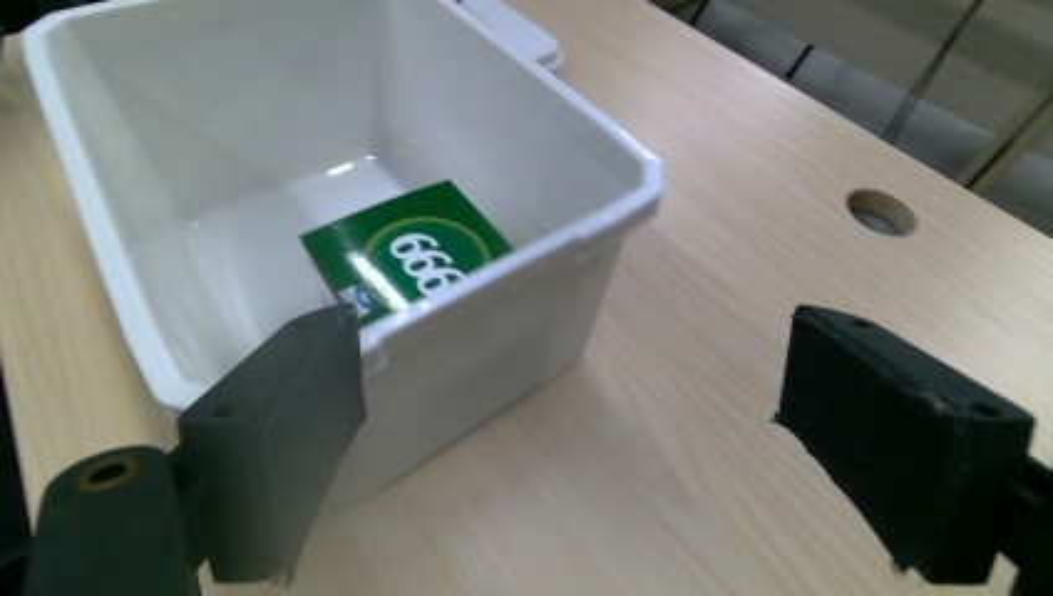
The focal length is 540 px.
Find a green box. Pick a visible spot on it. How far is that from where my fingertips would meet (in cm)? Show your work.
Where the fingertips would meet: at (568, 329), depth ≈ 11.2 cm
Green box: at (393, 254), depth ≈ 22.5 cm
Ahead = object depth − fingertip depth = 22.5 − 11.2 = 11.3 cm
Right of the fingertips ≈ -6.4 cm
Down from the fingertips ≈ -2.4 cm
Total distance = √(ahead² + right² + down²) = √(11.3² + (-6.4)² + (-2.4)²) = 13.2 cm
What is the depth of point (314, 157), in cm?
34.7
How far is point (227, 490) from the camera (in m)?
0.064
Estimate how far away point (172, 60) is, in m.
0.268
